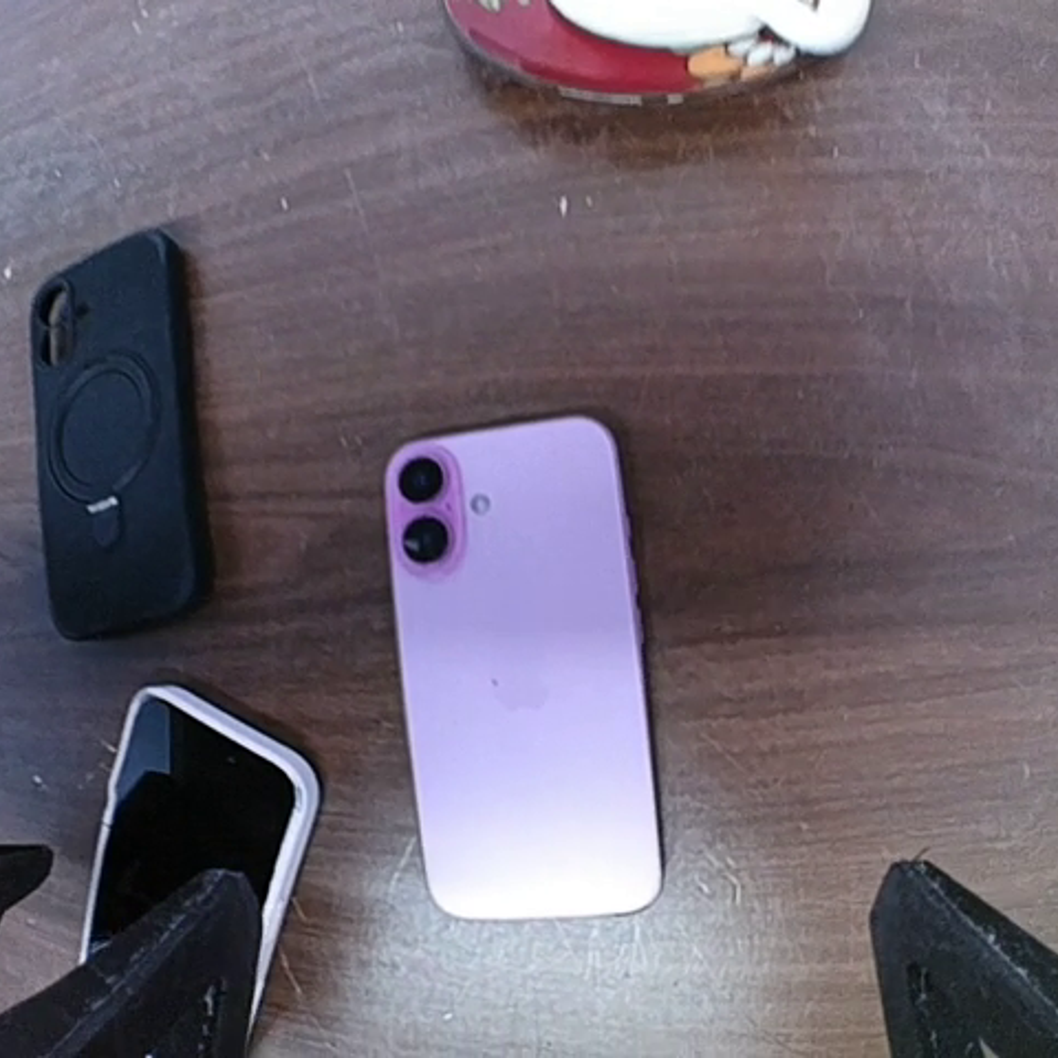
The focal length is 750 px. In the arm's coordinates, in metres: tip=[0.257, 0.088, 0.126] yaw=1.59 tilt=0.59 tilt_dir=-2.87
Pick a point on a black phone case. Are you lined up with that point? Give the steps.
Black phone case: pixel (115, 424)
Where the gripper would land: (632, 778)
Offset right in the image: about -0.179 m
Offset up in the image: about 0.114 m
Image right, in the arm's axes = (cos(yaw), sin(yaw)) = (cos(1.59), sin(1.59)) = (-0.019, 1.000)
Image up, in the arm's axes = (-sin(yaw), cos(yaw)) = (-1.000, -0.019)
Move = offset right * image right + offset up * image up = -0.179 * (-0.019, 1.000) + 0.114 * (-1.000, -0.019) = (-0.111, -0.181) m
New position = tip + move = (0.257, 0.088) + (-0.111, -0.181) = (0.146, -0.093) m
Distance to move = sqrt((-0.111)^2 + (-0.181)^2) = 0.212 m
Lined up (within 0.02 m)? 0.212 >= 0.02, so no
